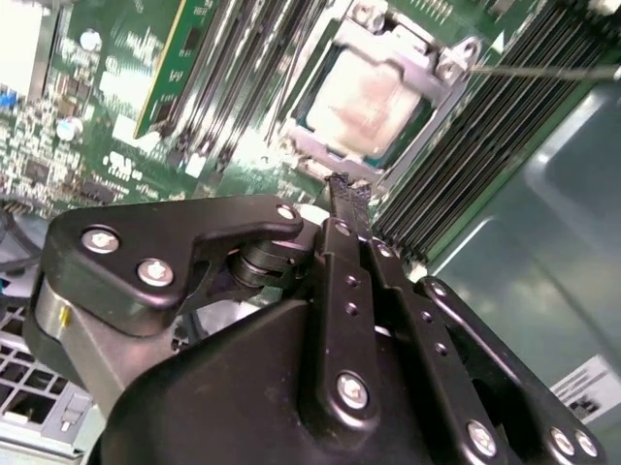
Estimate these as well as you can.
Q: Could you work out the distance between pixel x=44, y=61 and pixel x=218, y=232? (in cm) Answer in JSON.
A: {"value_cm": 14.8}
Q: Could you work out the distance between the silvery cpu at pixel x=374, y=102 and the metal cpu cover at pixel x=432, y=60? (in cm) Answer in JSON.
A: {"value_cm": 3.1}
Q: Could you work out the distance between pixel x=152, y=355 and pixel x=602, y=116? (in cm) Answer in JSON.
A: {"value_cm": 21.1}
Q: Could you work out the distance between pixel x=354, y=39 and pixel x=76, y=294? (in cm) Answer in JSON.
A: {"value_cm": 14.8}
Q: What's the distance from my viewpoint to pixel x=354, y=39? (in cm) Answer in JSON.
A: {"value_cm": 16.4}
